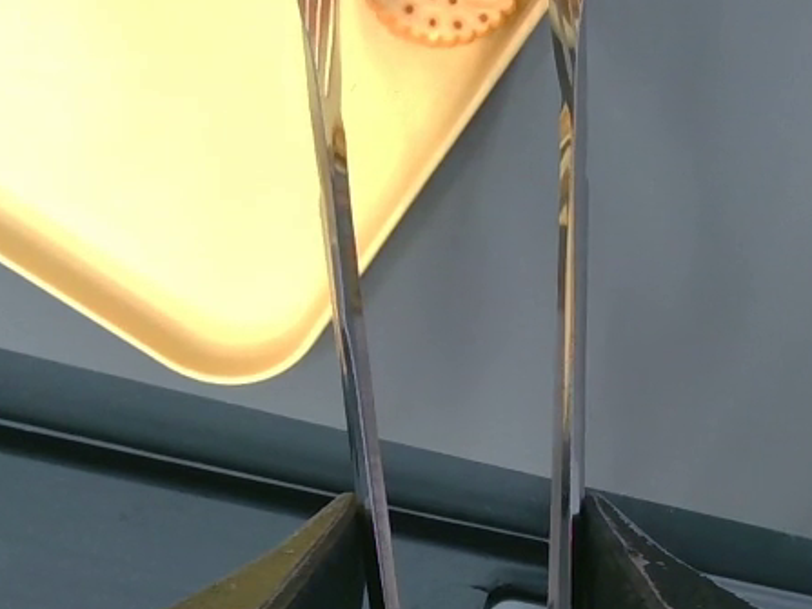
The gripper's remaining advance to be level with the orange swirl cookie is 0.12 metres.
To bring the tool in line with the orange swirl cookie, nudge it left.
